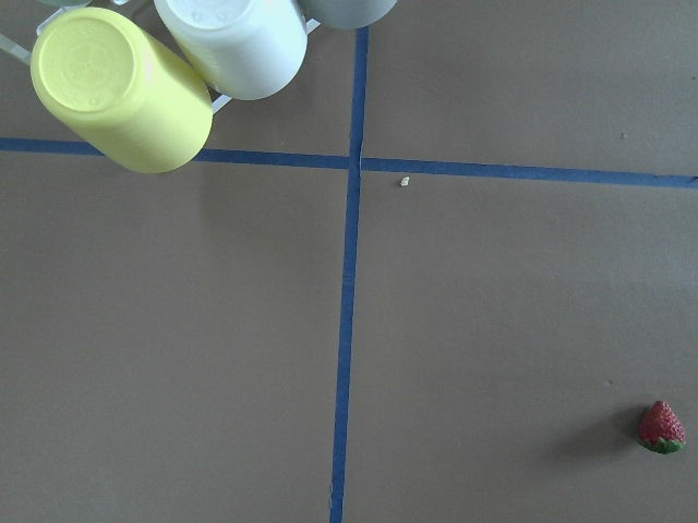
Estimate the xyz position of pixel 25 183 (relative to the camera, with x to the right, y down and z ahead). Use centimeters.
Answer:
(-24.9, -6.2, 38.8)

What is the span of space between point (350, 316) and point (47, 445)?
25.5 cm

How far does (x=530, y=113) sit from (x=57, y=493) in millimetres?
468

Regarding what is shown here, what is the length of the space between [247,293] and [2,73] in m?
0.253

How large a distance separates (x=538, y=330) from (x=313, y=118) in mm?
238

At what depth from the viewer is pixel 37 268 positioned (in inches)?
15.32

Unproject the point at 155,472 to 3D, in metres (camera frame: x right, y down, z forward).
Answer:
(-0.150, 0.161, 0.391)

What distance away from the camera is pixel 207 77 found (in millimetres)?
291

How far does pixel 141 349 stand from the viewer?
390mm

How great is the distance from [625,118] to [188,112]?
0.322 meters

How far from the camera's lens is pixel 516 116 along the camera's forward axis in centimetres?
38.9

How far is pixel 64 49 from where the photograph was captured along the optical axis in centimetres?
23.1

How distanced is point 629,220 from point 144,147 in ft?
1.141

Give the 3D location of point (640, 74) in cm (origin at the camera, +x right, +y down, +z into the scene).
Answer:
(22.4, -14.6, 38.9)

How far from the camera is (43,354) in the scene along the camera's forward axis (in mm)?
390

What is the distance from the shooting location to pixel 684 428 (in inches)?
15.47

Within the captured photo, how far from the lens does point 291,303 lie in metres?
0.390

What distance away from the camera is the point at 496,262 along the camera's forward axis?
391mm
